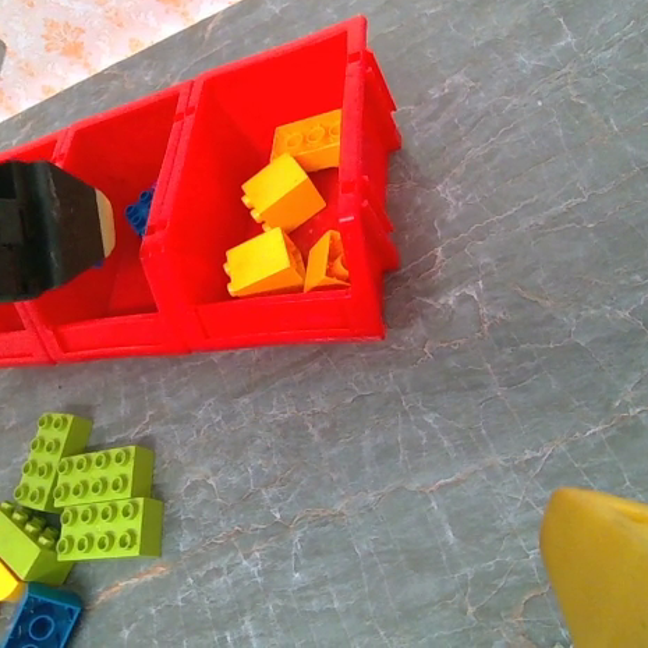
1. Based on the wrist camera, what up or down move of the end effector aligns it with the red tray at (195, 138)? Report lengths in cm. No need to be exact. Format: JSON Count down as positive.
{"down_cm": -2}
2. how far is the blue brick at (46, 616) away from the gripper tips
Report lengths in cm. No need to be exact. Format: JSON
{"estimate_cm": 28}
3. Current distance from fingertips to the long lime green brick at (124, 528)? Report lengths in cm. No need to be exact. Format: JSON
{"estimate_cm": 25}
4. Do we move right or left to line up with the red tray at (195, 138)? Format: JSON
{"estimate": "left"}
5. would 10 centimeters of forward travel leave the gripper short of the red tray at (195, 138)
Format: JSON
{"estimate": true}
